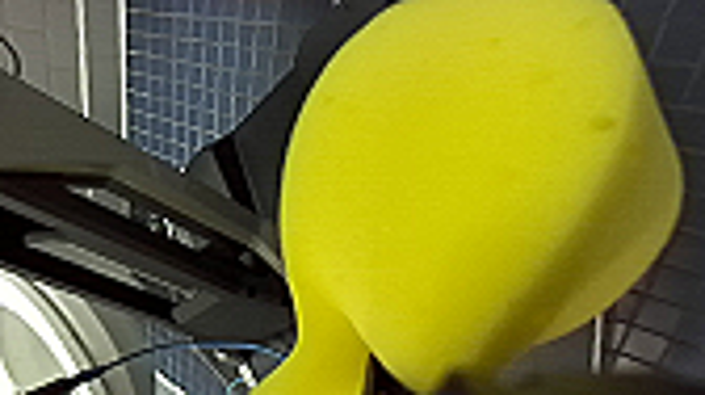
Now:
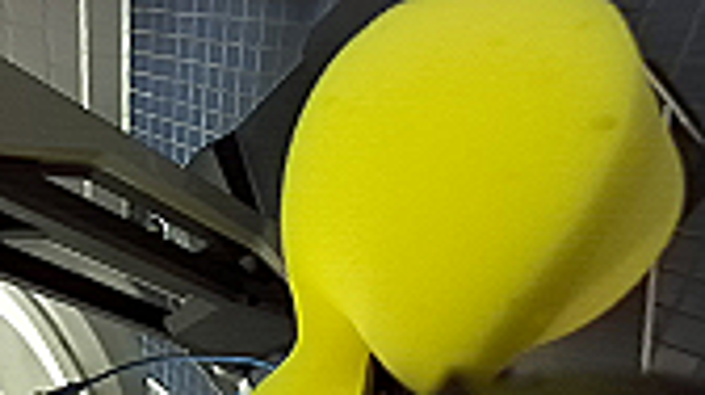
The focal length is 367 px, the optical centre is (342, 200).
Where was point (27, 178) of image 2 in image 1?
[53, 190]
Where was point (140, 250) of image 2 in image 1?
[148, 249]
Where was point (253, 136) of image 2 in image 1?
[251, 136]
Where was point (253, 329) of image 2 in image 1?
[254, 319]
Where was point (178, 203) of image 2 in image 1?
[184, 208]
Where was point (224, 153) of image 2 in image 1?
[223, 154]
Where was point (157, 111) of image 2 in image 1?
[156, 111]
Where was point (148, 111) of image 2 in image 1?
[148, 111]
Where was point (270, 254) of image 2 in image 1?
[265, 250]
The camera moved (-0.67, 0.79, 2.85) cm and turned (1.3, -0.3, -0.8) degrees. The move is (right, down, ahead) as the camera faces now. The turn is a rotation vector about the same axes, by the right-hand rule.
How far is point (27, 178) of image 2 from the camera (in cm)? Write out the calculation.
Match in image 1: (53, 190)
Lens distortion: small
With the camera's turn undone = (53, 190) rotated by (-1.3, 0.3, 0.8) degrees = (56, 194)
Parallax in x = 56 − 27 = 29 px
Pixels from centre = 56 − 342 = -286 px
Depth = (focal length × move right − pixels from centre × move ahead) / parallax = (367 × (-0.67) − (-286) × 2.85) / 29 = (-245.89 − (-815.1)) / 29 = 569.21 / 29 = 19.6 cm
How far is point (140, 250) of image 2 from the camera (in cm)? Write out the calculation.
Match in image 1: (148, 249)
Lens distortion: small
With the camera's turn undone = (148, 249) rotated by (-1.3, 0.3, 0.8) degrees = (149, 255)
Parallax in x = 149 − 140 = 9 px, too small to triangulate
Depth ≈ 22.0 cm
